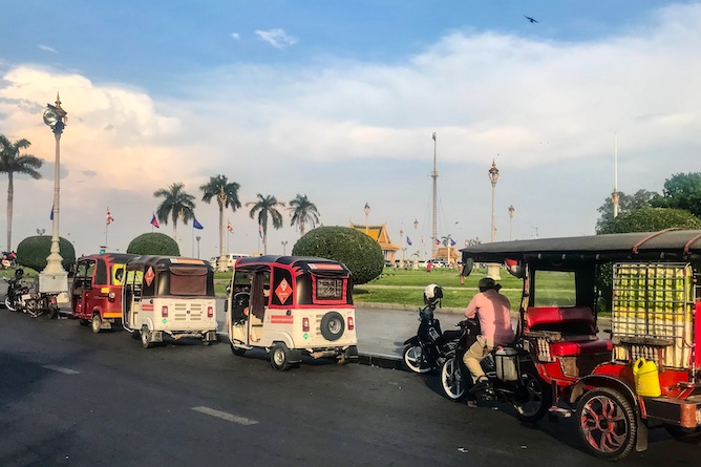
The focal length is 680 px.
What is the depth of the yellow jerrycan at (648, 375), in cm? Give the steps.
Edge pixels: (643, 357), (648, 397)
Physical span ~ 39.2 cm
Span in the image = sqrt((648 - 643)**2 + (397 - 357)**2) = 40 px
Distance = focal length * physical span / span in the image = 680 * 39.2 / 40 = 666.4 cm
